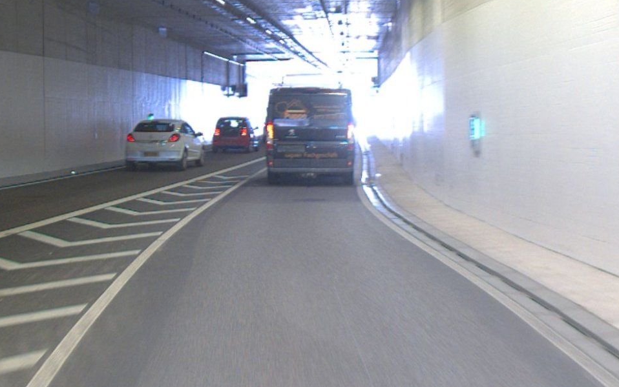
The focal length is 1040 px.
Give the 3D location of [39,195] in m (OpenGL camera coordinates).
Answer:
(-5.39, -0.02, -21.22)

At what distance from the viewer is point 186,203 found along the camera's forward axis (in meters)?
19.4

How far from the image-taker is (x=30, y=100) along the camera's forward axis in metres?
27.7

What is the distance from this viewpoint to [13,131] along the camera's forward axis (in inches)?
1049

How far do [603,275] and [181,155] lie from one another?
68.7ft

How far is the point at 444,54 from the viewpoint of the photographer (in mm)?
17960

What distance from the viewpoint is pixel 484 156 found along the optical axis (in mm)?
15218

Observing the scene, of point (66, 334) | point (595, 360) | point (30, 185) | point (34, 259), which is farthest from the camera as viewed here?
point (30, 185)

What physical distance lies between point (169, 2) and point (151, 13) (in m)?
3.67

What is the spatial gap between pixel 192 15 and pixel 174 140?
9.37m

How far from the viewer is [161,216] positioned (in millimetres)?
16607

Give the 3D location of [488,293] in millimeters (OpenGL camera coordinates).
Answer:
(1559, -828, -9080)

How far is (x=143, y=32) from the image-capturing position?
39975mm

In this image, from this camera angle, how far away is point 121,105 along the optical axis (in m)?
36.6

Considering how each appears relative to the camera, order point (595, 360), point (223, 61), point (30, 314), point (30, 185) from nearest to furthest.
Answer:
point (595, 360)
point (30, 314)
point (30, 185)
point (223, 61)

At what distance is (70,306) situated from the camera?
870 centimetres

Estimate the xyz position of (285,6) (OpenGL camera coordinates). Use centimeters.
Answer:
(-81, 601, -3495)

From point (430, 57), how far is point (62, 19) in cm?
1387

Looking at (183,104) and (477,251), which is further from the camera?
(183,104)

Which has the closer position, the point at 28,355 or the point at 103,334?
the point at 28,355

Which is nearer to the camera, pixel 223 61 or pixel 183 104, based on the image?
pixel 183 104

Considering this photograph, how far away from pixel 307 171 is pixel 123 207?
235 inches

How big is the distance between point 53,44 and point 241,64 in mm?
37280
